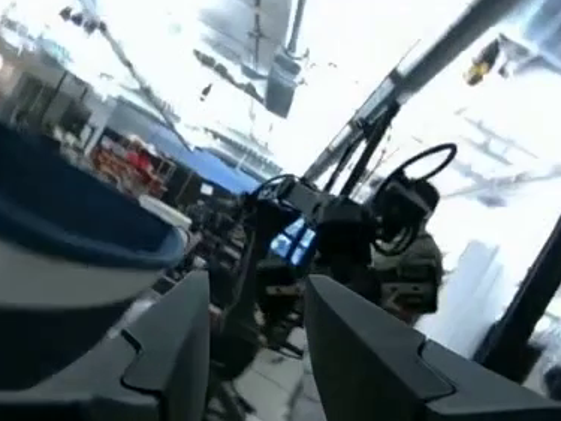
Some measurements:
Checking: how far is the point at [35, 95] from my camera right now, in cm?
346.0cm
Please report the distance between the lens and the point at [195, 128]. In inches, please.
175.1in
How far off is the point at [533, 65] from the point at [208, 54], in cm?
244.1cm
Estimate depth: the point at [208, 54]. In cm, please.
422.8cm
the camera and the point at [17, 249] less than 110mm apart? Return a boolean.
False
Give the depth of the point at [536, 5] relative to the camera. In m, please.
2.889m
